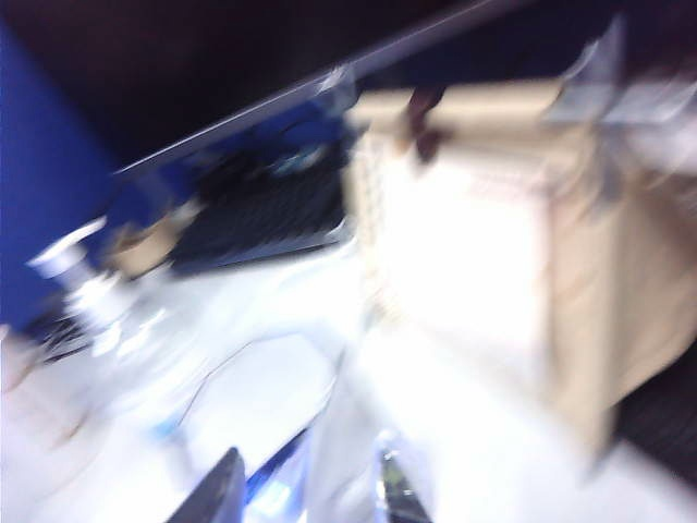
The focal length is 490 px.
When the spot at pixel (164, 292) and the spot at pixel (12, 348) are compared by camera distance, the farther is the spot at pixel (164, 292).
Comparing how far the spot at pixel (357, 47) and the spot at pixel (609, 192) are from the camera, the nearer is the spot at pixel (609, 192).
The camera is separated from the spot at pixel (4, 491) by 43.7 cm.
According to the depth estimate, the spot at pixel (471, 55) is 49.2 cm from the camera.
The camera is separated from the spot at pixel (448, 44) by 48.7 cm.
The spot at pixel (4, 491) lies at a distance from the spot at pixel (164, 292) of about 26.4 cm.
